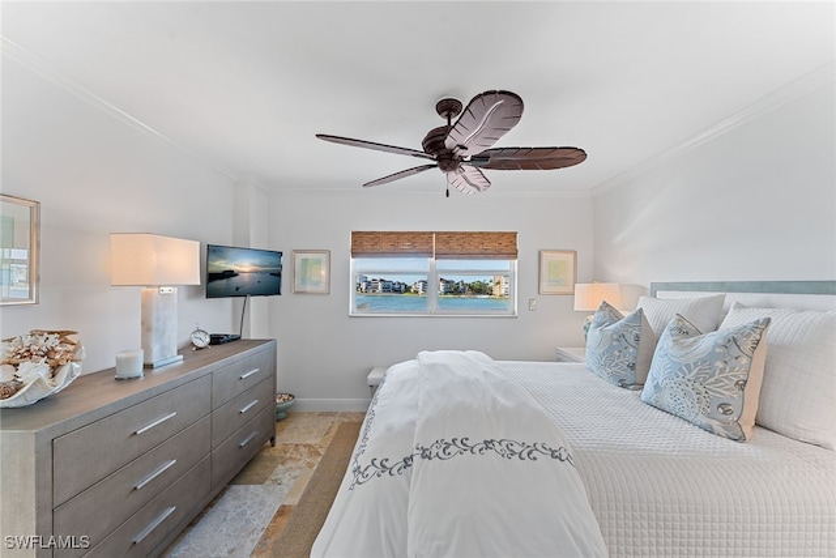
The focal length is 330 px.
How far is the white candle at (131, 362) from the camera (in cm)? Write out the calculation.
Opposite edges: (129, 350), (129, 379)
Real span ≈ 15.0 cm
Span in pixels = 379 - 350 = 29 px
Distance from the camera = focal length · real span / span in pixels = 330 · 15.0 / 29 = 170.7 cm
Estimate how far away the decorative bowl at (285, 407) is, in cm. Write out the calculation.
Opposite edges: (282, 393), (282, 420)
Real span ≈ 27.8 cm
Span in pixels = 420 - 393 = 27 px
Distance from the camera = focal length · real span / span in pixels = 330 · 27.8 / 27 = 339.8 cm
